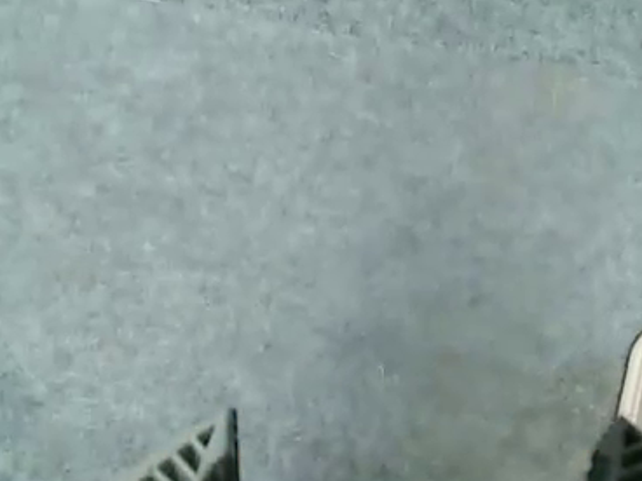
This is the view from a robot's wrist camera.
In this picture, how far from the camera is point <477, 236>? 31.0 cm
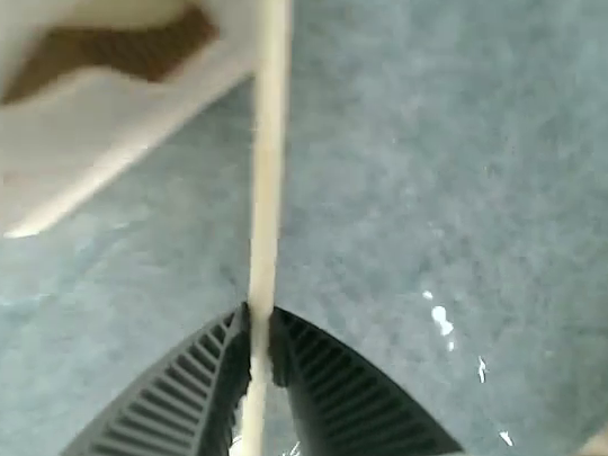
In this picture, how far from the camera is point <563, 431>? 22.3 cm
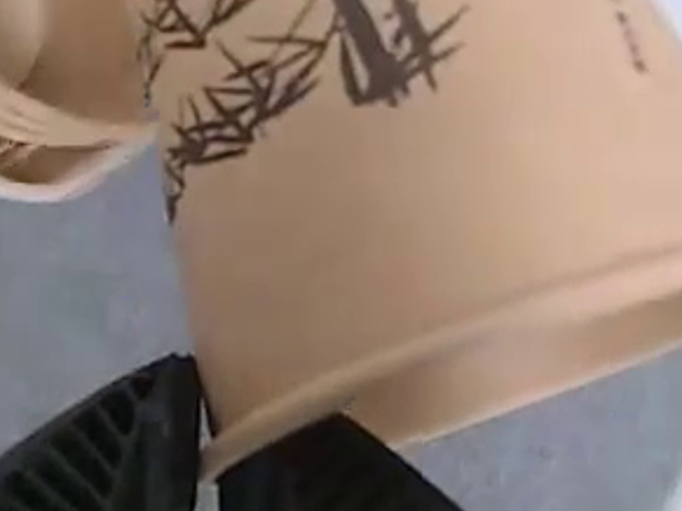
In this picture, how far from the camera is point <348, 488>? 10.9 cm
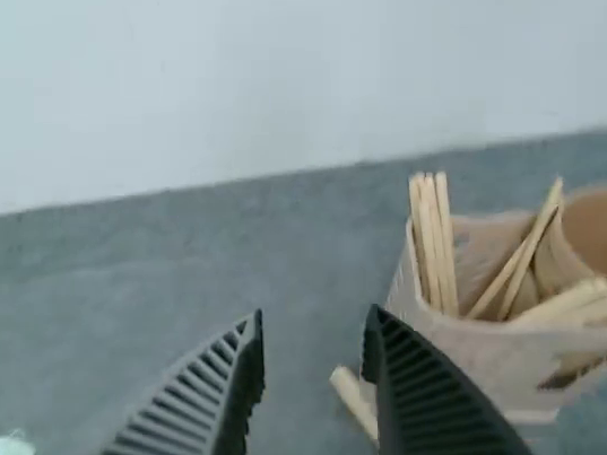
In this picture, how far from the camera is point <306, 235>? 48.6 cm
